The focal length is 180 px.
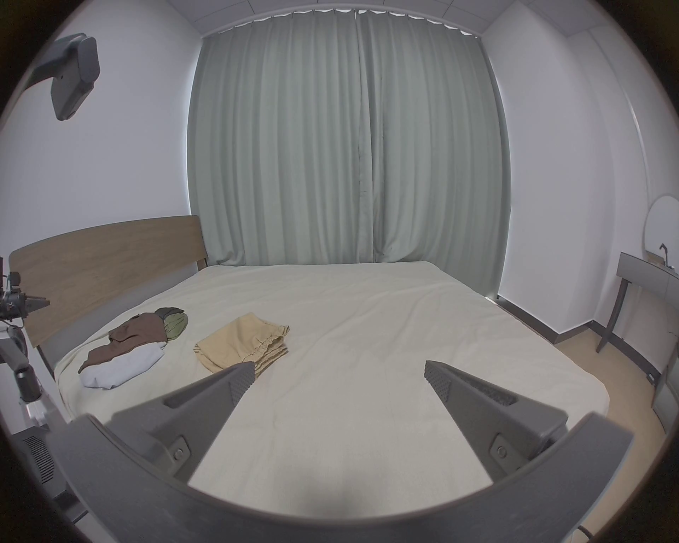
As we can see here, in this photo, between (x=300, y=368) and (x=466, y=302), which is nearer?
(x=300, y=368)

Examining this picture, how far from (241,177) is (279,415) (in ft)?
5.084

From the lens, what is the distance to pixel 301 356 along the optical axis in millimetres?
483

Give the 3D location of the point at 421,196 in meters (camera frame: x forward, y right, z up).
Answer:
(1.264, 0.628, 0.579)

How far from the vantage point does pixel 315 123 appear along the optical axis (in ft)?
3.734

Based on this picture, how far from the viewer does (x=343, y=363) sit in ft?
1.492

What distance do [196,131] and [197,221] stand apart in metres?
0.795

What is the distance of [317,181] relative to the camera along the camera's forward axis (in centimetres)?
127.4

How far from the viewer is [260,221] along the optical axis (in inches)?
54.56

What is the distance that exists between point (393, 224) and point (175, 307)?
1.462 meters

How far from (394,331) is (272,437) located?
46.1 centimetres

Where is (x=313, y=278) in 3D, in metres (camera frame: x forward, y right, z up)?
(1.145, -0.159, -0.036)

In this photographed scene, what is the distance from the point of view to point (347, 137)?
1183 millimetres

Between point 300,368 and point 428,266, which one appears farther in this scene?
point 428,266

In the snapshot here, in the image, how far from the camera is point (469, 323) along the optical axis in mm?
590

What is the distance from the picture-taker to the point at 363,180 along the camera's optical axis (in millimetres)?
1254

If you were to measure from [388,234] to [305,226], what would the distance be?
657mm

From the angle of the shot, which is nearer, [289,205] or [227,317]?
[227,317]

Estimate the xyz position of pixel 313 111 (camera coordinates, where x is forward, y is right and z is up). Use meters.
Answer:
(1.100, -0.190, 1.204)

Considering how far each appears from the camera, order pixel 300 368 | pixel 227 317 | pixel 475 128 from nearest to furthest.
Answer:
1. pixel 300 368
2. pixel 227 317
3. pixel 475 128

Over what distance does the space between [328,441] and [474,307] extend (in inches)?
30.34

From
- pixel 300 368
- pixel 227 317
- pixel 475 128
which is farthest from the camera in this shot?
pixel 475 128

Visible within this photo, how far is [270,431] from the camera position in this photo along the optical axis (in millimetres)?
277
